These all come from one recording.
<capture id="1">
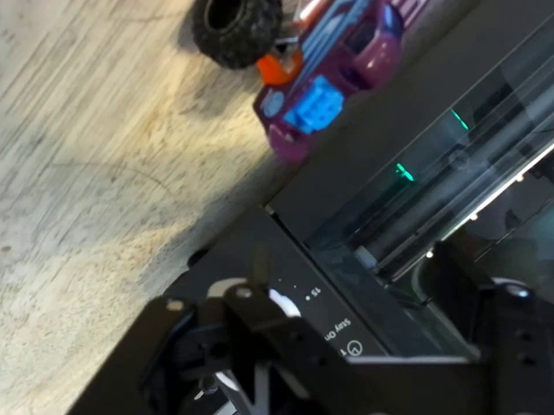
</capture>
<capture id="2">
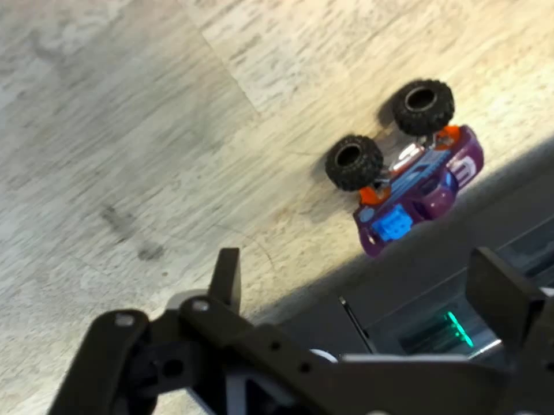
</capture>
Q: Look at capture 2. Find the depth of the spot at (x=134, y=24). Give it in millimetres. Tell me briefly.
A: The depth is 147 millimeters.
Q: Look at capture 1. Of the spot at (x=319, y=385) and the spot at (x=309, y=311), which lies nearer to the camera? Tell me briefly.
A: The spot at (x=319, y=385) is nearer the lens.
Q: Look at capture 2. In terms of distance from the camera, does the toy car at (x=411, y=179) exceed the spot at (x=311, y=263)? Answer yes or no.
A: No
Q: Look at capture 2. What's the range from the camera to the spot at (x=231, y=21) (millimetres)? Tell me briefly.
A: It's 159 millimeters away.
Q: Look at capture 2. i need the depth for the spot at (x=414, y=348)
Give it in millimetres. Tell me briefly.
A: Maybe 258 millimeters.
